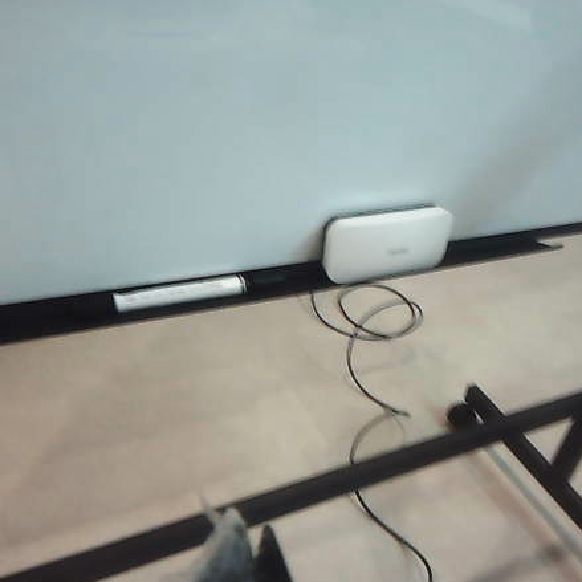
**In image terms, is the whiteboard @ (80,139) left of the end effector?
a. No
b. Yes**
b. Yes

**Suppose you drive the end effector forward by 600 mm. Would you still come up short of the whiteboard?
a. Yes
b. No**
b. No

